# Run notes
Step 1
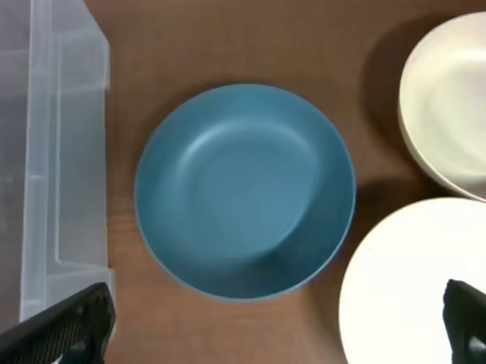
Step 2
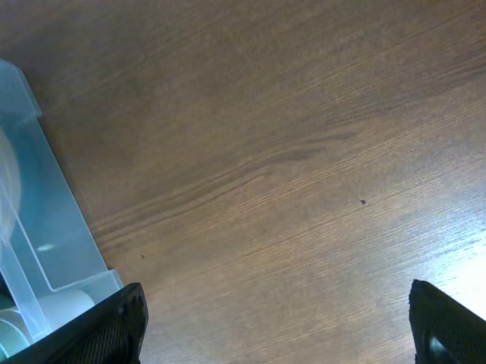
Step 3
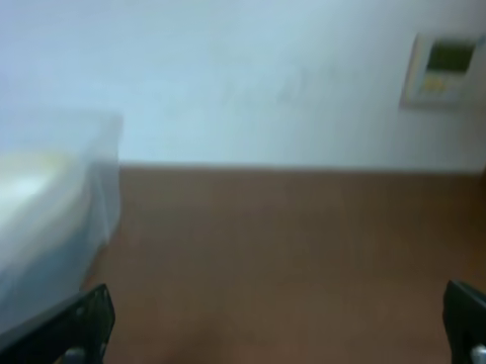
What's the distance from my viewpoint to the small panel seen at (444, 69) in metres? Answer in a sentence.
The distance from the camera to the small panel seen at (444, 69) is 0.568 meters.
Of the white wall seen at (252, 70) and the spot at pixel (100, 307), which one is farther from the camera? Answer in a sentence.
Between the spot at pixel (100, 307) and the white wall seen at (252, 70), the greater distance from the camera belongs to the white wall seen at (252, 70).
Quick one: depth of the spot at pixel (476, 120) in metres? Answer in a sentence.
The spot at pixel (476, 120) has a depth from the camera of 0.615 meters.
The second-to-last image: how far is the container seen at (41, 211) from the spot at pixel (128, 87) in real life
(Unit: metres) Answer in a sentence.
Measured point to point, the spot at pixel (128, 87) and the container seen at (41, 211) are 0.163 meters apart.
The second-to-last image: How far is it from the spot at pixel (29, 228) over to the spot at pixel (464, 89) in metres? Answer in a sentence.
In the real scene, the spot at pixel (29, 228) and the spot at pixel (464, 89) are separated by 0.448 meters, point to point.
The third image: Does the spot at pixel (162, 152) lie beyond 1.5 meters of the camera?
No
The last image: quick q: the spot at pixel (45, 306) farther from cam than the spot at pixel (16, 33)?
No
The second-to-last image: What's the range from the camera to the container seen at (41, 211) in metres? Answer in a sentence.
Relative to the camera, the container seen at (41, 211) sits at a depth of 0.357 meters.
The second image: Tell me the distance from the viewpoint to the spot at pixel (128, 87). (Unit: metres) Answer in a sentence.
The spot at pixel (128, 87) has a depth from the camera of 0.390 meters.
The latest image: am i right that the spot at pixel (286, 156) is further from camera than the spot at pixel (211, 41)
Yes
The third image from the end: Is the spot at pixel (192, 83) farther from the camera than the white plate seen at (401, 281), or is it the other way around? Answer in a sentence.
Between the spot at pixel (192, 83) and the white plate seen at (401, 281), the more distant from the lens is the spot at pixel (192, 83).
